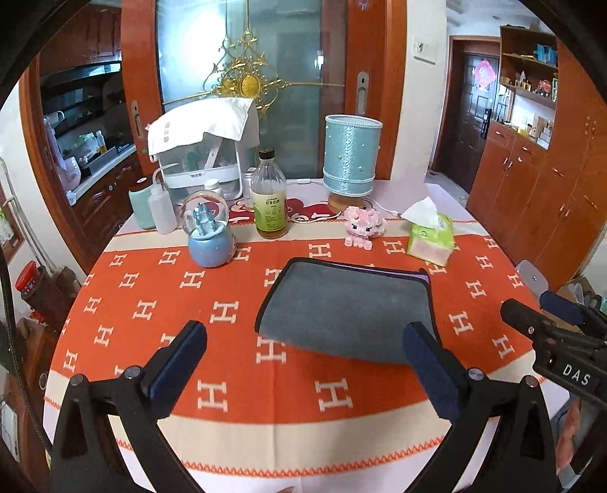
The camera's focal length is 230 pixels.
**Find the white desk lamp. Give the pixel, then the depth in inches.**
No white desk lamp visible.

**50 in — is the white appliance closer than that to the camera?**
Yes.

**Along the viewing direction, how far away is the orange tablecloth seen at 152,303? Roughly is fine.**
15 in.

